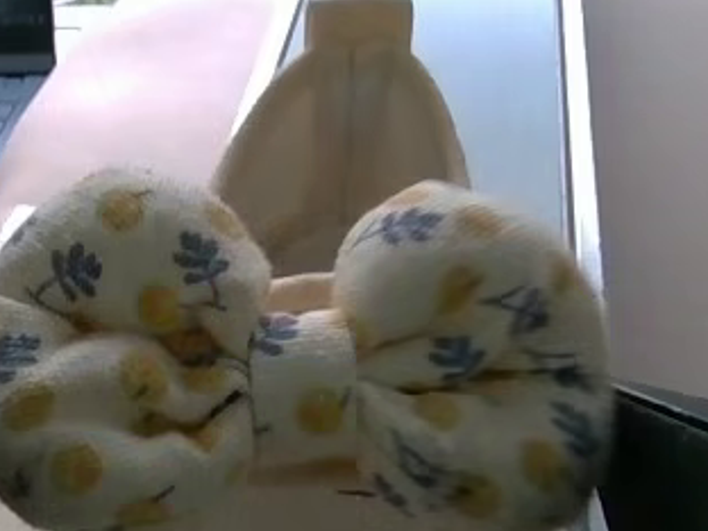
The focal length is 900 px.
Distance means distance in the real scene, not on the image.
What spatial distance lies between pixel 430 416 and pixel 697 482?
0.079 ft

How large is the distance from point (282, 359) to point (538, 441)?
0.085ft

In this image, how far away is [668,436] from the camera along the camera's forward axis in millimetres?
90

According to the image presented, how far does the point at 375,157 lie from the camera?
16.2cm

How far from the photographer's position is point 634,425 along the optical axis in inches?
3.74

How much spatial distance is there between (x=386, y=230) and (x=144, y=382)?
0.096 feet

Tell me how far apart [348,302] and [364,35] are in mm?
80

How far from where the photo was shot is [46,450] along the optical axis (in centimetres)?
7.8

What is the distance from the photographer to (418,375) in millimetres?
91

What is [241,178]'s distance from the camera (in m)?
0.162

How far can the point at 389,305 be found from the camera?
91 millimetres

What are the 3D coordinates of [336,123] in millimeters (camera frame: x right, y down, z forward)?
(-4, -25, 162)

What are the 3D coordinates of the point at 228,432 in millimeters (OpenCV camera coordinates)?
(-13, 17, 88)

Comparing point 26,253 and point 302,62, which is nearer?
point 26,253

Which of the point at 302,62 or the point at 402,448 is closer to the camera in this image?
the point at 402,448

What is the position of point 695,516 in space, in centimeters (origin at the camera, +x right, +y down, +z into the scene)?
(3.0, 2.2, 8.3)

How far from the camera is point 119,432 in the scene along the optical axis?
3.24 inches

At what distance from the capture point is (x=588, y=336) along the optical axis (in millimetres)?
93
